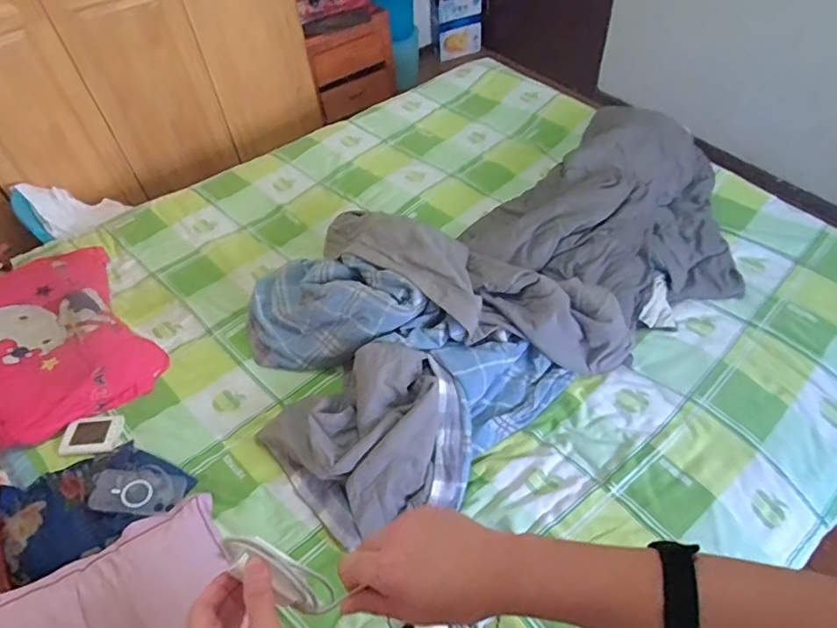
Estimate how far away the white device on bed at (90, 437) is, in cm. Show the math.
Edges: (60, 439), (123, 431)
Physical size ≈ 14.1 cm
Size in pixels = √((123 − 60)² + (439 − 431)²) = 64 px
Focal length ≈ 550 px
Depth = focal length × physical size / size in pixels = 550 × 14.1 / 64 = 121.2 cm
